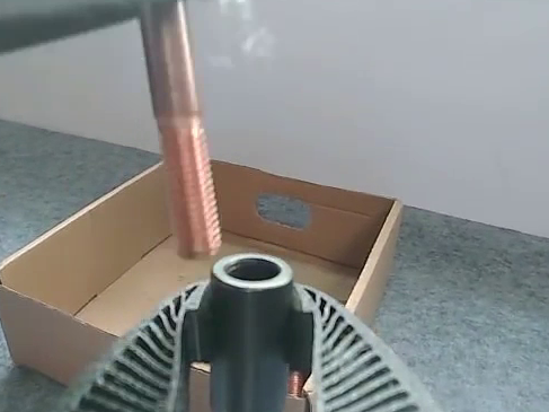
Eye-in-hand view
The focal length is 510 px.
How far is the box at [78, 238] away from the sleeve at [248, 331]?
Approximately 0.252 m.
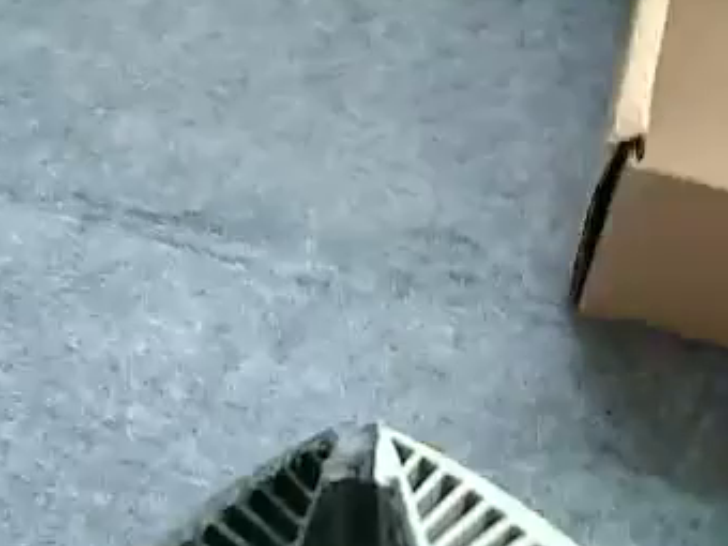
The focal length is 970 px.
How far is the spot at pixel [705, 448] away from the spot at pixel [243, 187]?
Approximately 0.116 m.
